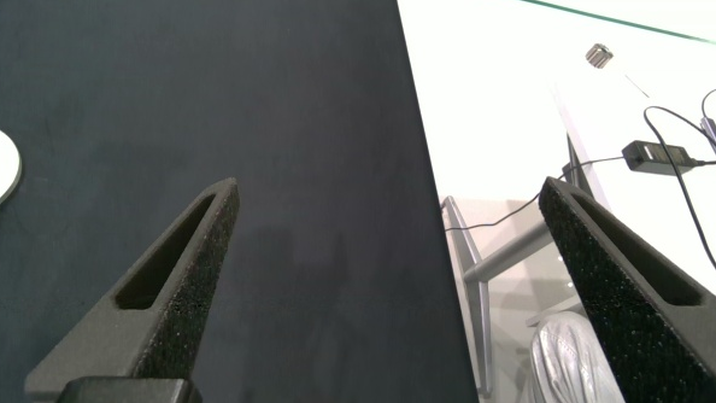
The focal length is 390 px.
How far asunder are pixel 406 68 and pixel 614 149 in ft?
1.373

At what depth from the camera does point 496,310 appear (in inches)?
52.51

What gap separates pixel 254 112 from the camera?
21.62 inches

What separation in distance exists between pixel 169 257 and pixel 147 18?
63.4 cm

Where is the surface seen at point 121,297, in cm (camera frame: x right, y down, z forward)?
(-4.9, 2.0, 7.9)

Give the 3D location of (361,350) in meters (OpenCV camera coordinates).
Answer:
(0.003, 0.164, 0.428)

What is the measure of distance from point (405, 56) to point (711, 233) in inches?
24.03

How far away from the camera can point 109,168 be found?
0.457 m

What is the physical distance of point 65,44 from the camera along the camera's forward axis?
527 mm

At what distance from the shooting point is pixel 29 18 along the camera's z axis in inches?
20.97

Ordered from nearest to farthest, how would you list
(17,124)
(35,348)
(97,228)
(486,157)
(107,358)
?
(107,358), (35,348), (97,228), (17,124), (486,157)

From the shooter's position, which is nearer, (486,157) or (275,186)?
(275,186)

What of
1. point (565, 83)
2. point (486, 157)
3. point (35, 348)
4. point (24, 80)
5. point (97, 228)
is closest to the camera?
point (35, 348)

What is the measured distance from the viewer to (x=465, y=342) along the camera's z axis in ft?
1.521

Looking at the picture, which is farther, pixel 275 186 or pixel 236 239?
pixel 275 186

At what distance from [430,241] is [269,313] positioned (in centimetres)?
22.5

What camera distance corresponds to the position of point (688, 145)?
0.790 meters

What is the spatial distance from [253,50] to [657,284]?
623 millimetres

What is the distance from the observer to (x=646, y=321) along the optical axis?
0.255 ft

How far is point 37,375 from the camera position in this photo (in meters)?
0.067

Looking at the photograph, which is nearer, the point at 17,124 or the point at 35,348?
the point at 35,348

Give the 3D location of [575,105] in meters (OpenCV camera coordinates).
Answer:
(0.430, -0.190, 0.778)

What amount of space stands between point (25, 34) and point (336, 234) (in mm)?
495
